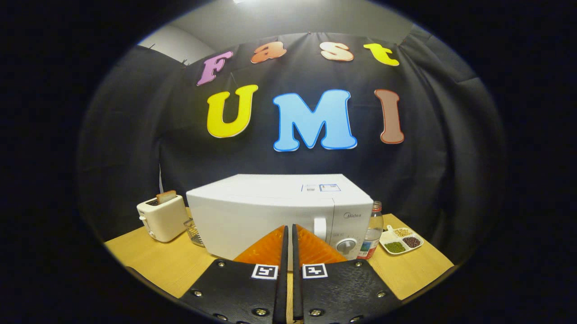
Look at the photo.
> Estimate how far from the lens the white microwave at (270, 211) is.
About 0.235 meters
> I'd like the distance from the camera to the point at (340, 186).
About 0.324 meters
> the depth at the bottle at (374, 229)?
About 0.254 meters
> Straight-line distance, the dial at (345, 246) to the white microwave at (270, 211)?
About 0.162 meters
